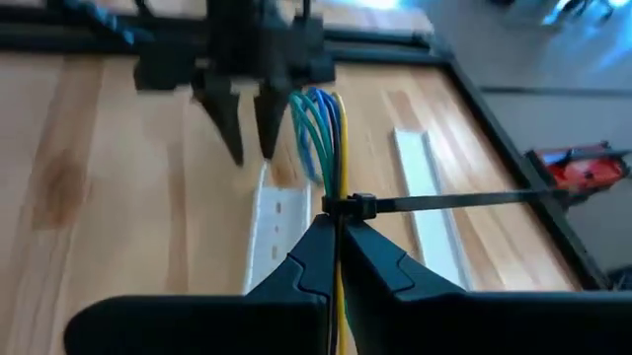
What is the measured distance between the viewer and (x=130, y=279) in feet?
0.875

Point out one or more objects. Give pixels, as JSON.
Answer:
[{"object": "ziptie", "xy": [444, 201]}, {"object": "cables", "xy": [321, 138]}]

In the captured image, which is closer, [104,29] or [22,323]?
[22,323]

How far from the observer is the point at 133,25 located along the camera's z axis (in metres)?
0.427

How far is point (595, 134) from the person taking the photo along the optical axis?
205.1 centimetres

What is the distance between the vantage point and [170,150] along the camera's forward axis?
1.128 ft

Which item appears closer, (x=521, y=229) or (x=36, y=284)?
(x=36, y=284)

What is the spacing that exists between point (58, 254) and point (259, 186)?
0.181 meters

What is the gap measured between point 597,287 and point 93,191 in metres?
0.541

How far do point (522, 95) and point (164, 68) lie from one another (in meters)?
2.444

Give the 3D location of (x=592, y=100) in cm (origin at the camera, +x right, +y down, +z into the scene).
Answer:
(199.1, -56.2, 227.3)

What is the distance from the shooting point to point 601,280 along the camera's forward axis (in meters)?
0.360

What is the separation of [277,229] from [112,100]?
24.3 cm

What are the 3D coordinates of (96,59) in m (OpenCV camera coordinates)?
(-0.268, -0.145, 0.387)

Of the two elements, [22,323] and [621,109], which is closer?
[22,323]

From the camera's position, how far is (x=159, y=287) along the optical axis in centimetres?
26.9

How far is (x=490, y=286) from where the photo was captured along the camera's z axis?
34.5cm

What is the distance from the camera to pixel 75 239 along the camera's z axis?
0.274 m
